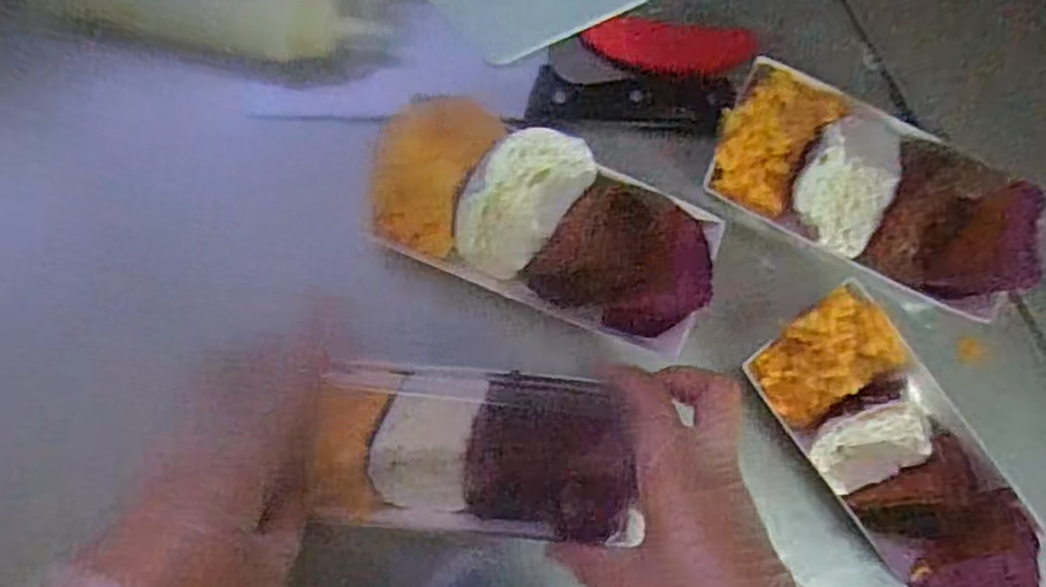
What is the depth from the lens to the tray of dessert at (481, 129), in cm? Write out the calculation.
Edge pixels: (373, 177), (697, 313)
Physical size parallel to the image plane: about 19.2 cm
Size in pixels = sqrt((697 - 373)^2 + (313 - 177)^2) = 351 px
Focal length: about 750 px
Distance = focal length * physical size / size in pixels = 750 * 19.2 / 351 = 41.0 cm
